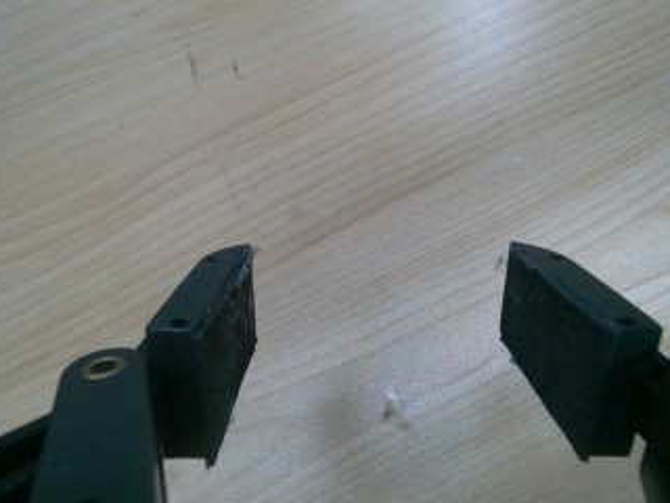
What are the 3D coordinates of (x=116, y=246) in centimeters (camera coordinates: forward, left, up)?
(18.8, 9.1, 0.2)

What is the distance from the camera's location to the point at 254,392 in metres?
0.147

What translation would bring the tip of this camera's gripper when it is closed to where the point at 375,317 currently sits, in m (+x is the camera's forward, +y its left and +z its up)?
(0.037, -0.004, -0.015)

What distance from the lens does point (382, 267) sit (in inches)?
6.25

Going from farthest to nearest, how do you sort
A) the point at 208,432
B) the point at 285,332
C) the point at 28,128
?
the point at 28,128 → the point at 285,332 → the point at 208,432

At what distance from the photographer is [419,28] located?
0.216m

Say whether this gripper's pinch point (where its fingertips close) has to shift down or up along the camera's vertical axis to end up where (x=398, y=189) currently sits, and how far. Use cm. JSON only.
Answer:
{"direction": "up", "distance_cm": 3.1}

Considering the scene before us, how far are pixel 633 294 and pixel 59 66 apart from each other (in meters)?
0.308

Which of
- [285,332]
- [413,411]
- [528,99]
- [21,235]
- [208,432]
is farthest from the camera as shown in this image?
[21,235]

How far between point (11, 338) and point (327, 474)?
0.447 feet

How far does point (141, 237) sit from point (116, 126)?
0.246 ft

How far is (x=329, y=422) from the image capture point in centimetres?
13.7

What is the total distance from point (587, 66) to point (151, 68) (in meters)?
0.213

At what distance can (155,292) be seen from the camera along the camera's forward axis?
17.3 cm

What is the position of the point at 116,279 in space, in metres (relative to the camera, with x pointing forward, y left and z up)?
(0.180, 0.087, -0.011)

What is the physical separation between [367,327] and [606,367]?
3.42 inches

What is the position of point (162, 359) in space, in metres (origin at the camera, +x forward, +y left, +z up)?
(0.071, 0.027, -0.017)

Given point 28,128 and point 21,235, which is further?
point 28,128

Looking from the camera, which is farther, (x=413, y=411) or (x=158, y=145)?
(x=158, y=145)

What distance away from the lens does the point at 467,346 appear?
0.140 m

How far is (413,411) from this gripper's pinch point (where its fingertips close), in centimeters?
4.7

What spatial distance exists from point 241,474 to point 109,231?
0.117m

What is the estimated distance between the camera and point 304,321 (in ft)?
0.509

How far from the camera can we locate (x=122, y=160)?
8.40 inches

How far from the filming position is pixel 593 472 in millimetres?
118

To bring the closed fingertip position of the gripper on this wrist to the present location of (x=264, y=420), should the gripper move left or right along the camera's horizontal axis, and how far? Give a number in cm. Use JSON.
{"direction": "left", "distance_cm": 3.1}

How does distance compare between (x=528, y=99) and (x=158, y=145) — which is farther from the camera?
(x=158, y=145)
